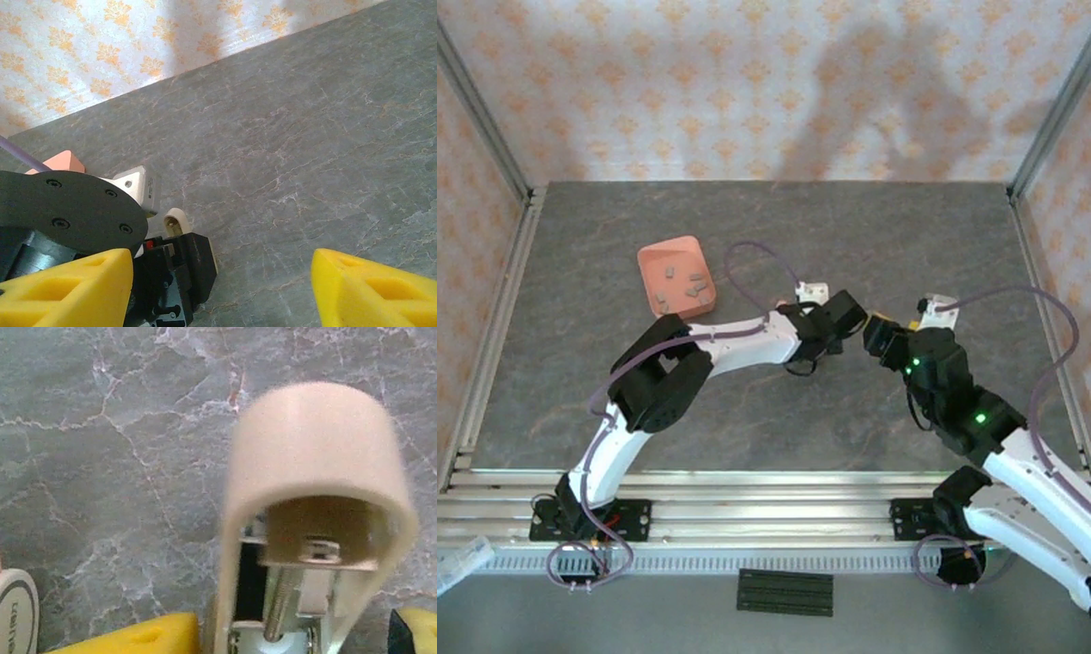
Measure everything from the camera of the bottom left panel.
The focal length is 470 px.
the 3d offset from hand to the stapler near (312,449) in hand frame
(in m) Right: 0.002 metres, up: 0.052 metres, back: 0.024 metres
